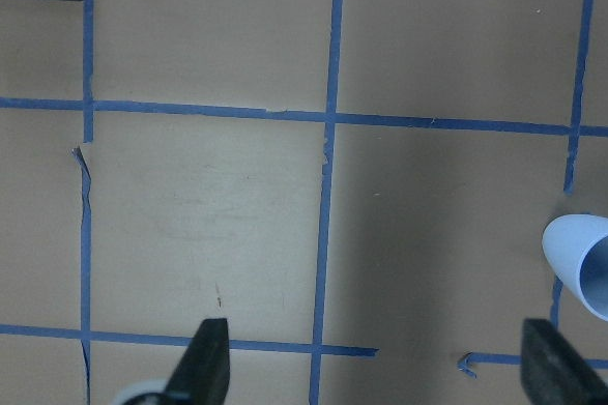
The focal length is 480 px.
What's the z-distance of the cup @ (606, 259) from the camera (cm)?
It's 46.0 cm away.
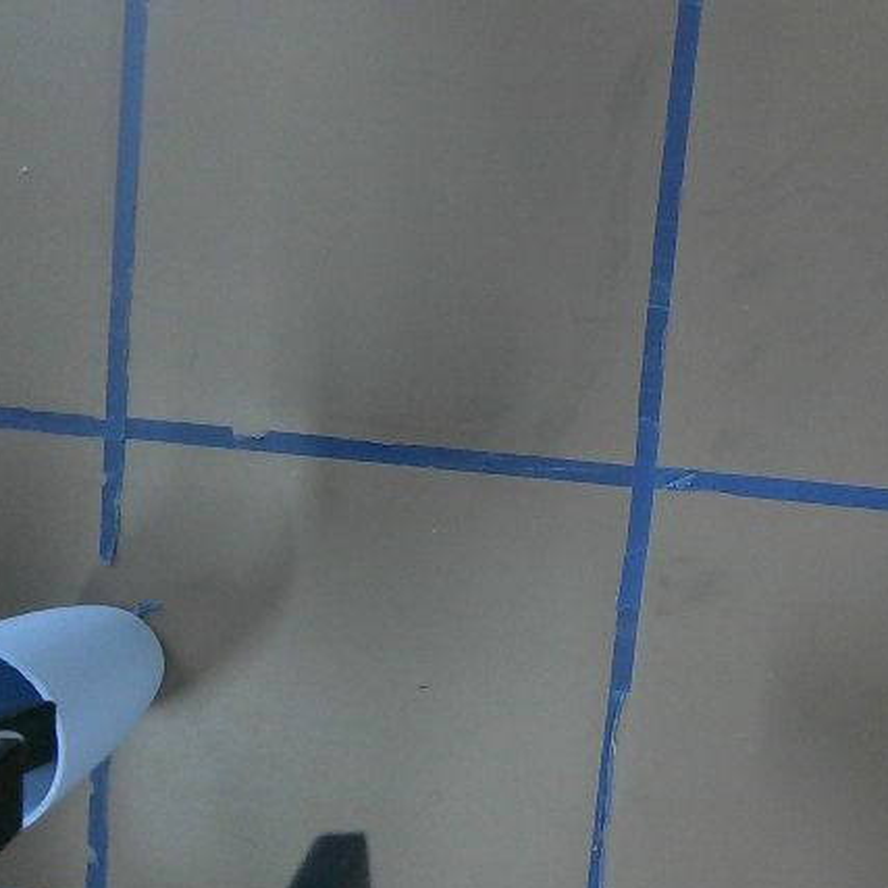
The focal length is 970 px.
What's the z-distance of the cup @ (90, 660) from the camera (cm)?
It's 39.1 cm away.
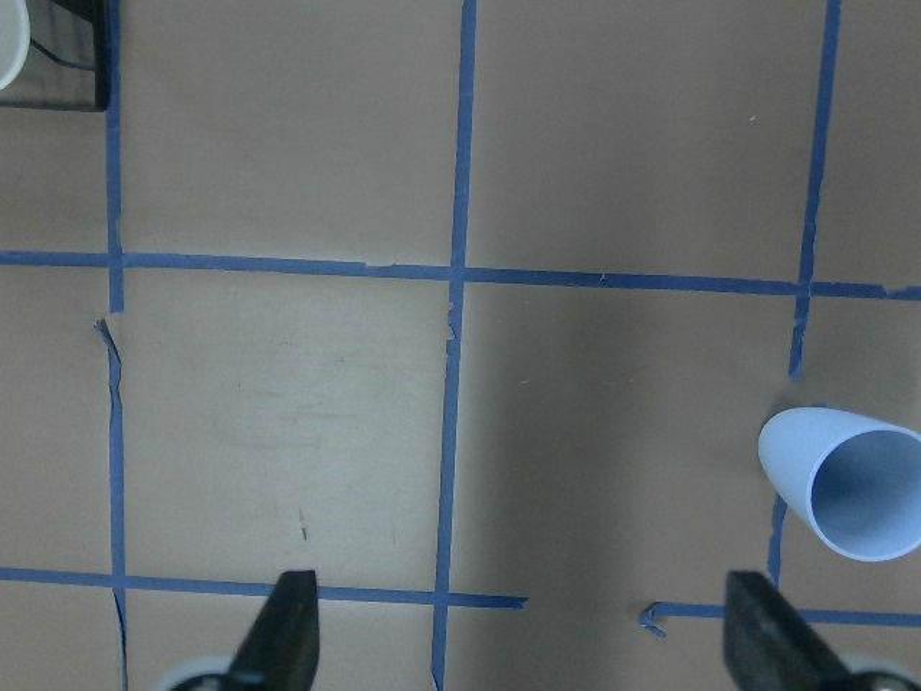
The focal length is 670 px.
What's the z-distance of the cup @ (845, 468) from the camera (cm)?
It's 45.6 cm away.
